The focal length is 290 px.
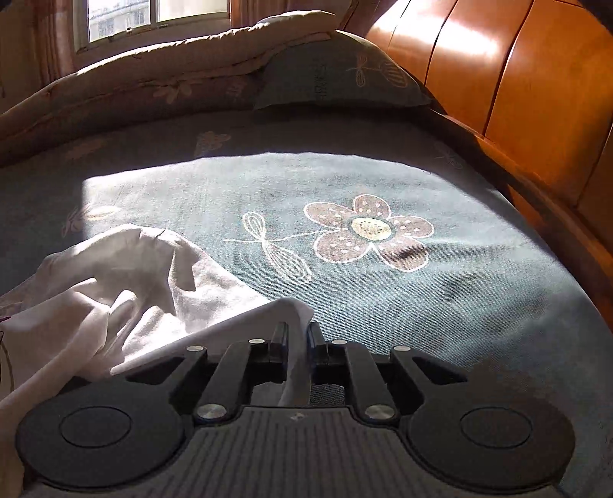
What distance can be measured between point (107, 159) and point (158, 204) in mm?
287

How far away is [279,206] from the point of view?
0.350 metres

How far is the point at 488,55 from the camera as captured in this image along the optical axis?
37.3 centimetres

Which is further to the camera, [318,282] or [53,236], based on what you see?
[53,236]

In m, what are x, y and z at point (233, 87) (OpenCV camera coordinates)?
(-0.175, -0.476, 0.650)

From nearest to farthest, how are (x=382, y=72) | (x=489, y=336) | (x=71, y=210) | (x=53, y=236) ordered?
(x=489, y=336) < (x=53, y=236) < (x=71, y=210) < (x=382, y=72)

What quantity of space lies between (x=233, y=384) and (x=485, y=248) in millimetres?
353

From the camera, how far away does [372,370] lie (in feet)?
0.250

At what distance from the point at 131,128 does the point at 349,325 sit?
756 millimetres

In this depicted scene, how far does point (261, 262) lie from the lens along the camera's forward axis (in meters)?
0.282

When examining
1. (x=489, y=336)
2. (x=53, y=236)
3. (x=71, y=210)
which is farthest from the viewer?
(x=71, y=210)

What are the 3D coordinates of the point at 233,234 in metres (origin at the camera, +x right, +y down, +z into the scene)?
(-0.072, -0.033, 0.311)

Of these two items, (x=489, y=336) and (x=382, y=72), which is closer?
(x=489, y=336)

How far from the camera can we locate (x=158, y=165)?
0.438 m

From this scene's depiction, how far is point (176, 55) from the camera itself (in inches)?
22.63

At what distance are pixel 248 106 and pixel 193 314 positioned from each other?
26.09 inches

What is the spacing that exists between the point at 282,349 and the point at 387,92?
2.326 feet

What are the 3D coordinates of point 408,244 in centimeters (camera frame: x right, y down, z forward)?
(12.5, -2.1, 30.7)

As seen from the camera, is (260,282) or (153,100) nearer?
(260,282)

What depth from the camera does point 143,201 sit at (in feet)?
1.176

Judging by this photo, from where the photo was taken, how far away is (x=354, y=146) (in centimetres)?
49.8

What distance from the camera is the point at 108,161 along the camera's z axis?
1.542 ft

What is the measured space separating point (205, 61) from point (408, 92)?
0.550 meters
